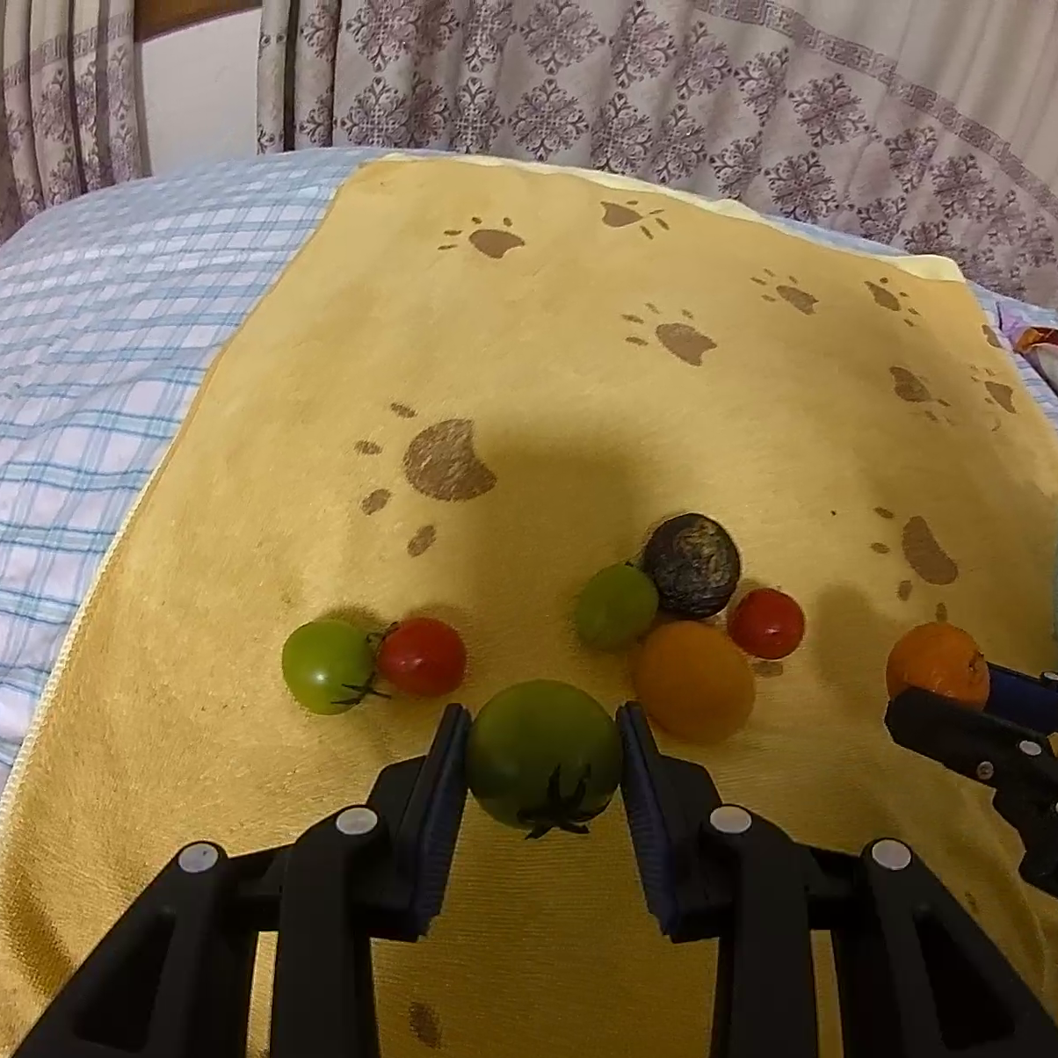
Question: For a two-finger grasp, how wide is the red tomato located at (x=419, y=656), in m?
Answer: Approximately 0.028 m.

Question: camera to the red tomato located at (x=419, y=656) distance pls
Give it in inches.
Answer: Approximately 6.2 in.

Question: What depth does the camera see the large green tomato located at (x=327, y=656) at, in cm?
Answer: Approximately 15.0 cm.

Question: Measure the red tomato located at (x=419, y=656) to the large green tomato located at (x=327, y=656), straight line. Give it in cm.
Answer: Approximately 2.8 cm.

